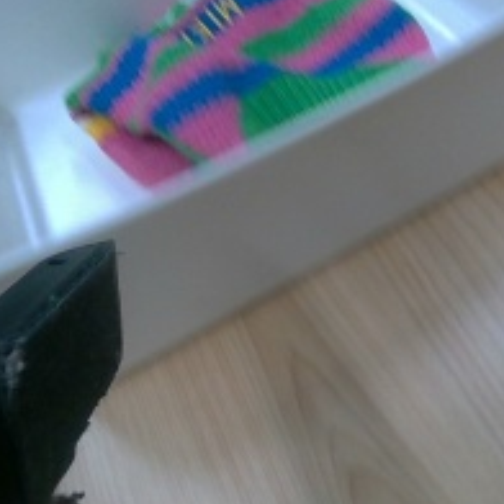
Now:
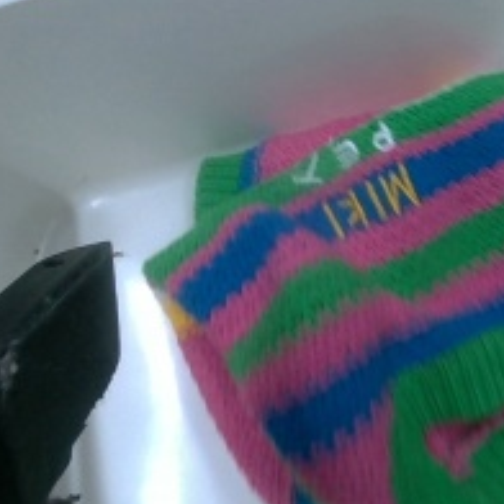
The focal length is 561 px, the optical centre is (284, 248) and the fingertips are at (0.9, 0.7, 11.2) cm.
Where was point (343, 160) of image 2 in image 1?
[187, 2]
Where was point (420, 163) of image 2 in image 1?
out of view
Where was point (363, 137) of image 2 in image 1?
out of view
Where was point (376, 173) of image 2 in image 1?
[211, 3]
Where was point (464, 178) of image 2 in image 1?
out of view
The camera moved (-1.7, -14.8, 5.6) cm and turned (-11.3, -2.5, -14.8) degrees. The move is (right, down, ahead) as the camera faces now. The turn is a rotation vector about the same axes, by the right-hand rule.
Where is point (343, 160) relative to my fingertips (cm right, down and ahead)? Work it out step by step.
In image 1: (187, 2)
Lens distortion: small
With the camera's turn undone = (187, 2) rotated by (11.3, 2.5, 14.8) degrees = (291, -158)
Disparity in y = -158 - 160 = -318 px
Pixels from centre = -158 - 248 = -406 px
Depth = (focal length * move down - pixels from centre * move ahead) / disparity = (561 * (-14.8) - (-406) * 5.6) / (-318) = (-8302.8 - (-2273.6)) / (-318) = -6029.2 / (-318) = 19.0 cm
Right of the camera = (x - centre x) * depth / focal length = (343 - 284) * 19.0 / 561 = 2.0 cm
Down from the camera = (y - centre y) * depth / focal length = (160 - 248) * 19.0 / 561 = -3.0 cm
From the fingertips = (right, down, depth) - fingertips = (2.0, -3.0, 19.0) - (0.9, 0.7, 11.2) = (1.1, -3.7, 7.8) cm
Would closing now pinch that exact spot? no
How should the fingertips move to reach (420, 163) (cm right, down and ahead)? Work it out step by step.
In image 1: out of view, so can't triangulate
Estimated depth: about 19.3 cm
Right of the camera = (x - centre x) * depth / focal length = (420 - 284) * 19.3 / 561 = 4.7 cm
Down from the camera = (y - centre y) * depth / focal length = (163 - 248) * 19.3 / 561 = -2.9 cm
From the fingertips = (right, down, depth) - fingertips = (4.7, -2.9, 19.3) - (0.9, 0.7, 11.2) = (3.8, -3.6, 8.1) cm
Would closing now pinch that exact spot? no
